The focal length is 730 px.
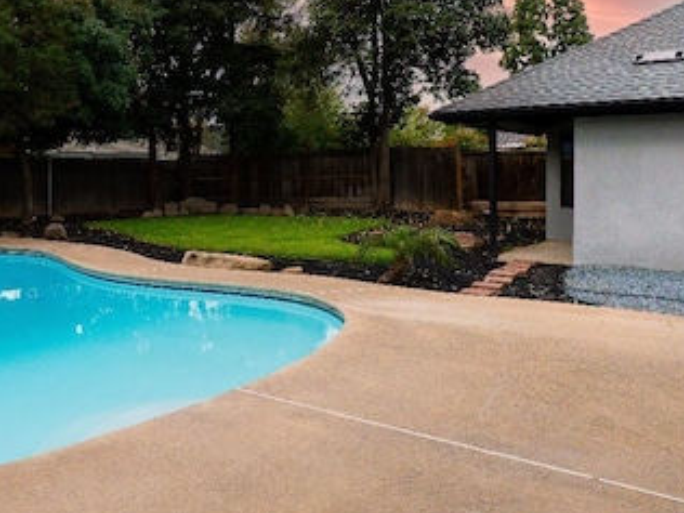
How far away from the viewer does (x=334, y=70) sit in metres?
19.7

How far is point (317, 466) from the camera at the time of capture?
13.1ft

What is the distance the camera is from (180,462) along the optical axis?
392 cm

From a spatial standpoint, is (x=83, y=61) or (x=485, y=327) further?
(x=83, y=61)

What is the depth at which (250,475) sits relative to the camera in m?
3.82

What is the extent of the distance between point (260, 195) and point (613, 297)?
1428cm

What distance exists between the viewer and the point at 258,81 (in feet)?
69.7

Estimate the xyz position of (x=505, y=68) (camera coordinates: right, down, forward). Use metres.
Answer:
(6.32, -7.54, 29.98)

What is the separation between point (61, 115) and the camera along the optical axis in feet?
48.5

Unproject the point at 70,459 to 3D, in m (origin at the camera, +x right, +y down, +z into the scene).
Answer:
(-1.46, 1.09, 3.85)

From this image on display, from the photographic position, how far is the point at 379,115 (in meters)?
19.7

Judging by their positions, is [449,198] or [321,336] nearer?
[321,336]

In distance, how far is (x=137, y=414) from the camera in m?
5.61

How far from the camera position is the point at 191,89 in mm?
20669

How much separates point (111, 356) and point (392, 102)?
13.8m

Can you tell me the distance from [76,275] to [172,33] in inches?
403

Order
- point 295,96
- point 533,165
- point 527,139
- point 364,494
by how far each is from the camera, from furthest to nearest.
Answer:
1. point 527,139
2. point 295,96
3. point 533,165
4. point 364,494

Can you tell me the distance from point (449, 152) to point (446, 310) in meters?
11.4

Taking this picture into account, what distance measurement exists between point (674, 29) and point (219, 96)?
11903 millimetres

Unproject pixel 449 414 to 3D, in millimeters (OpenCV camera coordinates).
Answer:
(630, 964, 4896)

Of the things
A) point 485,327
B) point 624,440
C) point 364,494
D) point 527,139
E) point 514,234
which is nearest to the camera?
point 364,494

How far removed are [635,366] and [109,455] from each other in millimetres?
4143

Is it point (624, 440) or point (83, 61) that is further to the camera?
point (83, 61)
